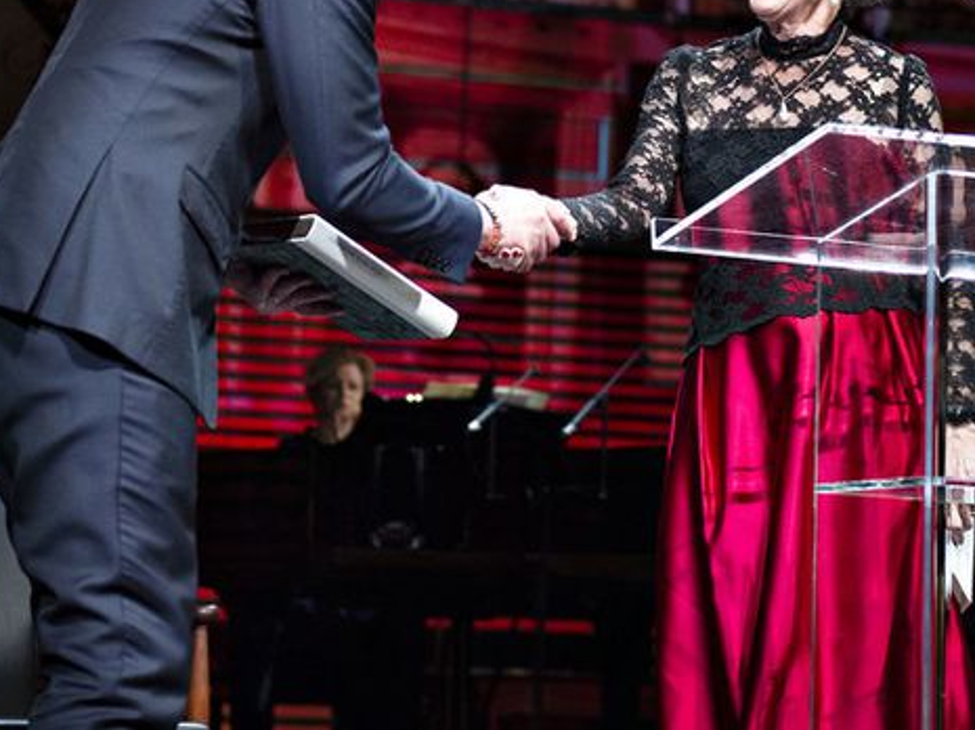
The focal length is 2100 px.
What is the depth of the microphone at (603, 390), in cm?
607.4
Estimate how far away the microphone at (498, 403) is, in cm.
603.1
